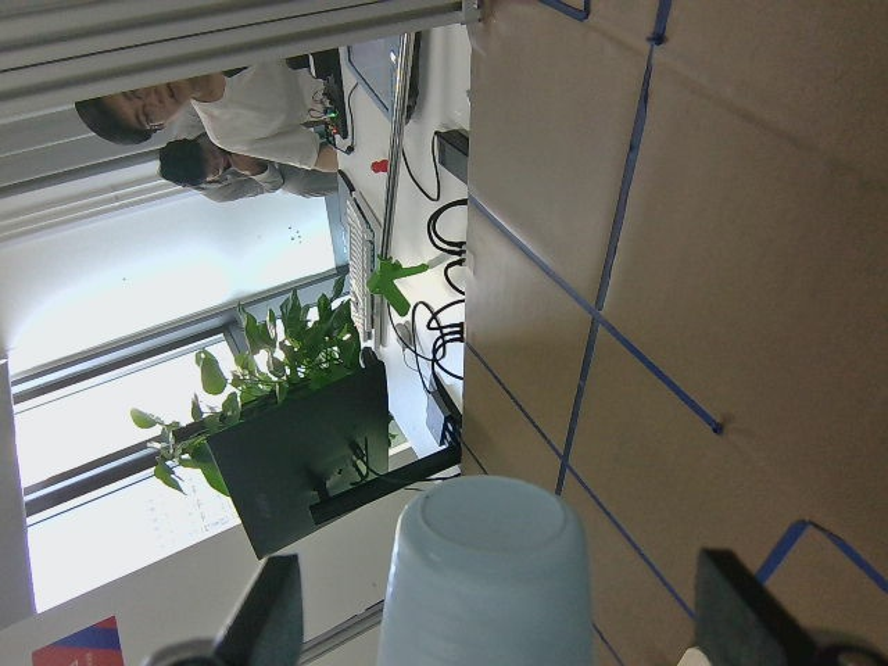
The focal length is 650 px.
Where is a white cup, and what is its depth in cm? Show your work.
Location: (489, 575)
Opposite edges: (390, 570), (587, 570)
Apparent span = 587 - 390 = 197 px
Actual span ≈ 5.8 cm
Depth = focal length * actual span / apparent span = 650 * 5.8 / 197 = 19.1 cm
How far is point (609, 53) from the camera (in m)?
0.478
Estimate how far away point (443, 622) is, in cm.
17.6
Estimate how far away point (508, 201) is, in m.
0.682
